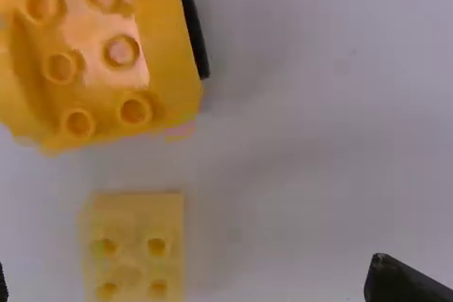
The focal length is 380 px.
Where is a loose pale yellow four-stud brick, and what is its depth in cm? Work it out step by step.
Pixel: (134, 251)
Edge pixels: (81, 252), (183, 252)
Apparent size = 183 - 81 = 102 px
Physical size: about 3.3 cm
Depth = focal length * physical size / apparent size = 380 * 3.3 / 102 = 12.3 cm
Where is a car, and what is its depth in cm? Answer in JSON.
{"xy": [90, 69], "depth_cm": 10.0}
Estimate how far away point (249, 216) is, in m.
0.138
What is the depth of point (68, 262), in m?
0.149
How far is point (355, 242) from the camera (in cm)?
14.0
